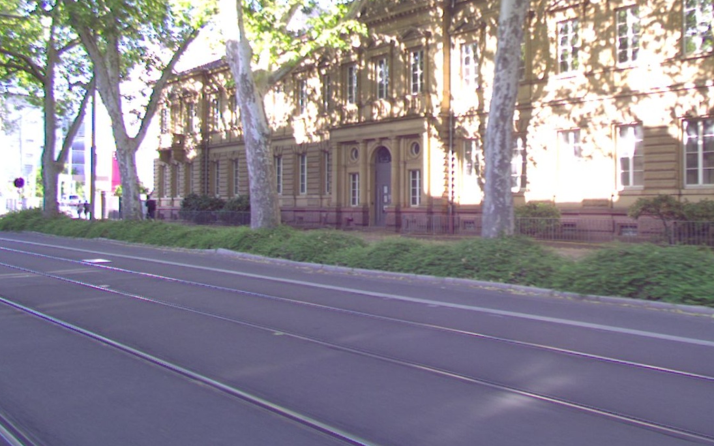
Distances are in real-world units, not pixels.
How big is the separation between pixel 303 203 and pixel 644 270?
94.0ft

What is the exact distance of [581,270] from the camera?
10744 millimetres

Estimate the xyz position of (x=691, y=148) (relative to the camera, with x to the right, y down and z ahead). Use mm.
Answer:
(12168, -2607, 22257)

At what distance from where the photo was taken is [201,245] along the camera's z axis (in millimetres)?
21008

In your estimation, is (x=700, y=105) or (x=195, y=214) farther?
(x=195, y=214)

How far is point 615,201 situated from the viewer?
2239 centimetres

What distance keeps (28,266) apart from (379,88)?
18.8 m

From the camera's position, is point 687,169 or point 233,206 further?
point 233,206

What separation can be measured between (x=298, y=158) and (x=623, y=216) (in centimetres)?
2070

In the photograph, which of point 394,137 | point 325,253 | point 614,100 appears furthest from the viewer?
point 394,137

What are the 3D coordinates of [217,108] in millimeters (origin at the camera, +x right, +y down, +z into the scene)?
(-9278, -7549, 45251)

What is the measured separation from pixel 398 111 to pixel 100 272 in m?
17.7

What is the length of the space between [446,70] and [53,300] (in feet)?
68.7

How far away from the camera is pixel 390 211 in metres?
30.1

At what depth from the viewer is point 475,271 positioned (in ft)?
41.1

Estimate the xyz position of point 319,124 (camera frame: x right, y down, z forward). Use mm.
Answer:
(-2004, -5263, 36006)

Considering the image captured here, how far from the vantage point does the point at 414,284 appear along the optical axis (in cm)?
1268

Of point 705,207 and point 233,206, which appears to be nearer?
point 705,207

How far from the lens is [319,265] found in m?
16.5

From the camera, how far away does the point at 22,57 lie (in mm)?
40904

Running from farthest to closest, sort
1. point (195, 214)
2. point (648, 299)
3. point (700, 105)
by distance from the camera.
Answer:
point (195, 214)
point (700, 105)
point (648, 299)

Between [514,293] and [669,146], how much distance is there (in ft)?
42.2

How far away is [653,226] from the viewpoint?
21042 mm
